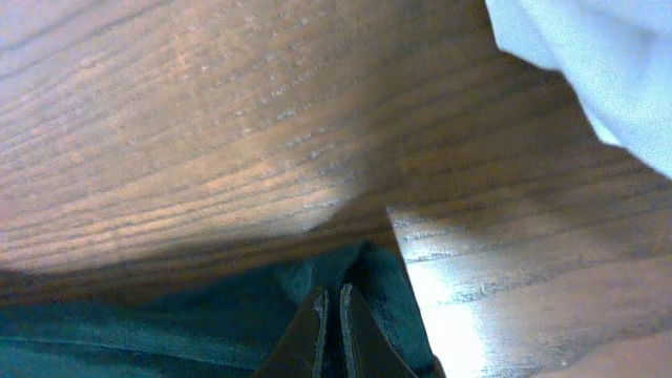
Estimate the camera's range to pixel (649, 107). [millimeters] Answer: about 72 mm
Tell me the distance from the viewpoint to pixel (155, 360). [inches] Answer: about 6.6 in
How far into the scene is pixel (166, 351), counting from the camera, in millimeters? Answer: about 163 mm
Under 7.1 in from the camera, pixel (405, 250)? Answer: yes
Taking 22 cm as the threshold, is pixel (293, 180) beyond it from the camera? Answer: no
